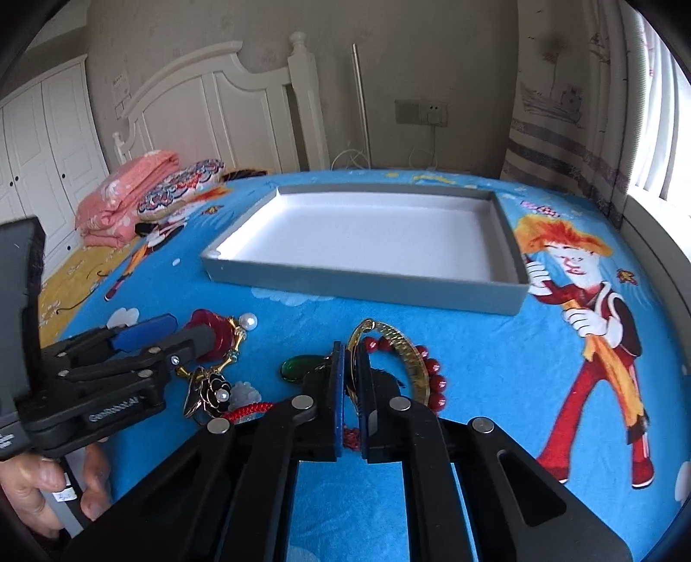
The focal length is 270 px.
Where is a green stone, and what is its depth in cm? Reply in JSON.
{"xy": [298, 368], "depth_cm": 17.0}
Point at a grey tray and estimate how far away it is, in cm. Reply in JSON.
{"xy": [367, 281], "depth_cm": 19.6}
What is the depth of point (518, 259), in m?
0.187
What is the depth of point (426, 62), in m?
0.611
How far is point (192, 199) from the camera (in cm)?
48.5
